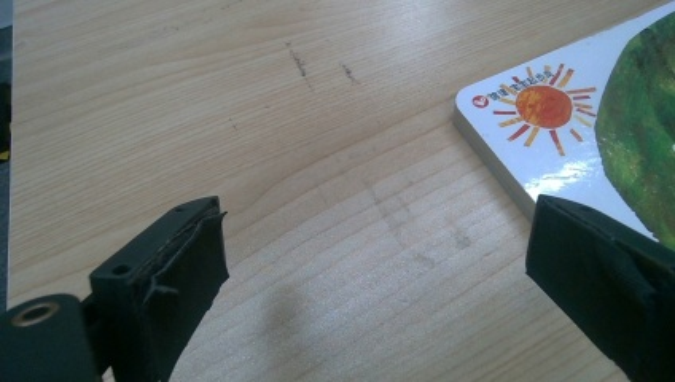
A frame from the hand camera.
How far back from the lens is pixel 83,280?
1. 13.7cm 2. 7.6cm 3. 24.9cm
1.
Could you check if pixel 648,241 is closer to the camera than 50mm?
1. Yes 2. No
2.
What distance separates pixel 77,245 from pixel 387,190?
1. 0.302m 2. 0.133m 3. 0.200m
2.
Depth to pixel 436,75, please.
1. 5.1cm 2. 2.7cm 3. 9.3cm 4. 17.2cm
4.
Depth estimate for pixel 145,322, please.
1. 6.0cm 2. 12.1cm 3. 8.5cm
1.
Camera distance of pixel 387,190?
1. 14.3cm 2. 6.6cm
1.
